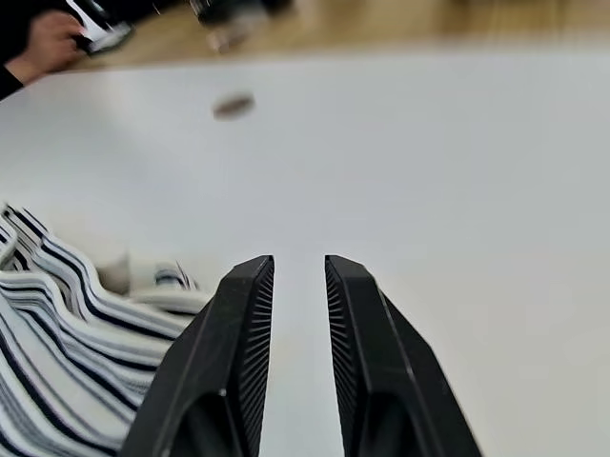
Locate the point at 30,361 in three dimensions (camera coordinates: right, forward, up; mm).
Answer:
(-159, 165, -67)

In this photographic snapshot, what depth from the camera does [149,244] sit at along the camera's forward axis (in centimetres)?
21.8

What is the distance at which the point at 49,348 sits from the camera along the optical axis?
0.552 feet

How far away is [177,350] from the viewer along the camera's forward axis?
0.200 ft

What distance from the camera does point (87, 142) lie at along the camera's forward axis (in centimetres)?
38.6

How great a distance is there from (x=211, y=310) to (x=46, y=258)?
221mm

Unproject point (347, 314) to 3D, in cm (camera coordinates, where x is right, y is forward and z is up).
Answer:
(1.0, 6.5, -1.5)

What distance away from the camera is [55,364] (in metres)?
0.162

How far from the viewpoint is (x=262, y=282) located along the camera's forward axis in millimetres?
79

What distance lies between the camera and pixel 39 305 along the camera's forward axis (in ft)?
0.617

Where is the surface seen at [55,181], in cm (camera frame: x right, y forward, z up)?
(-28.1, 32.7, 7.4)

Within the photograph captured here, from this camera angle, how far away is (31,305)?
18.9 centimetres

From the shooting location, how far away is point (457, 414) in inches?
2.13

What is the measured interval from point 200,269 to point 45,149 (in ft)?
1.276
